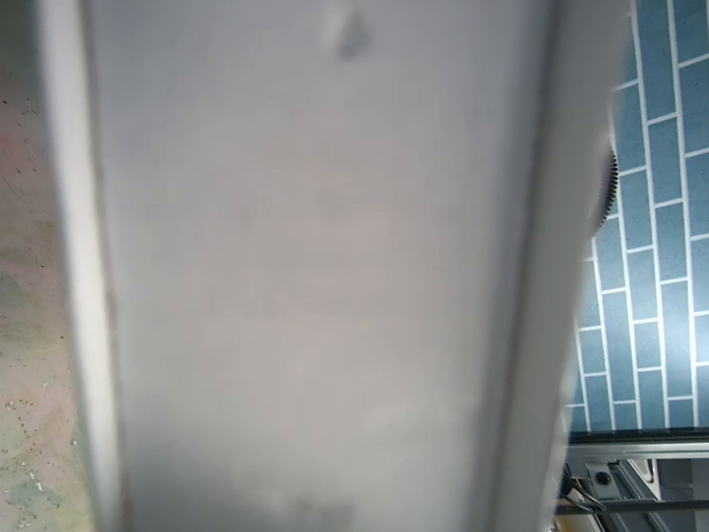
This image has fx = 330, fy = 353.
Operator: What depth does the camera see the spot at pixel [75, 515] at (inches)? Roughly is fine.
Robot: approx. 11 inches
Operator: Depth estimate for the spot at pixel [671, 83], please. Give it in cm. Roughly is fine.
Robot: approx. 60 centimeters
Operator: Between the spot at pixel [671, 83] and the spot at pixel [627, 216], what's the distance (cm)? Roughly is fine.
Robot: approx. 19 centimeters
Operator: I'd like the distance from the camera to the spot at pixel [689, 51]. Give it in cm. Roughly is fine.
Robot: approx. 59 centimeters
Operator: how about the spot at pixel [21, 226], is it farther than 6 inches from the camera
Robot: yes
